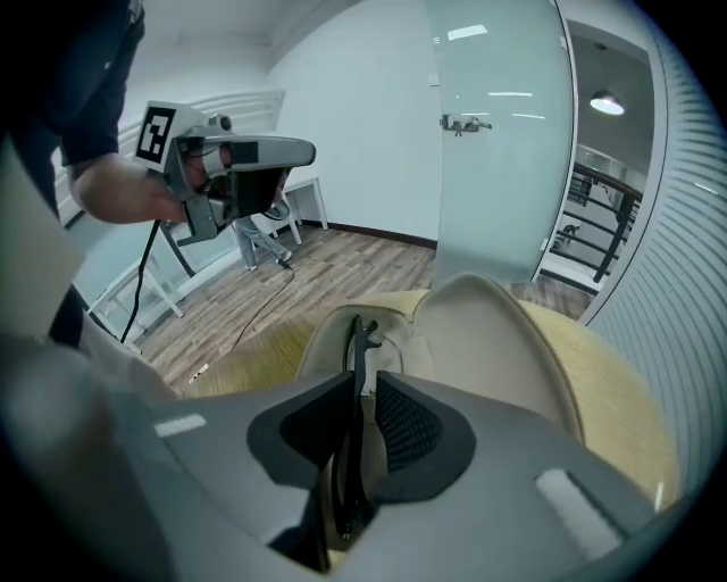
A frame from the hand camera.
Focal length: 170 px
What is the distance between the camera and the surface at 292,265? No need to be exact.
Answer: 178 cm
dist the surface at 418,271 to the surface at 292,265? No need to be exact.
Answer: 131 cm
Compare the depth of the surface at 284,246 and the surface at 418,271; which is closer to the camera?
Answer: The surface at 418,271
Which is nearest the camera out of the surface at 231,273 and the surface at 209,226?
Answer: The surface at 209,226
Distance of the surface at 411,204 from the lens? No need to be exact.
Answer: 153 cm
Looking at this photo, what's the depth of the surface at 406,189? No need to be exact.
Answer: 147 cm
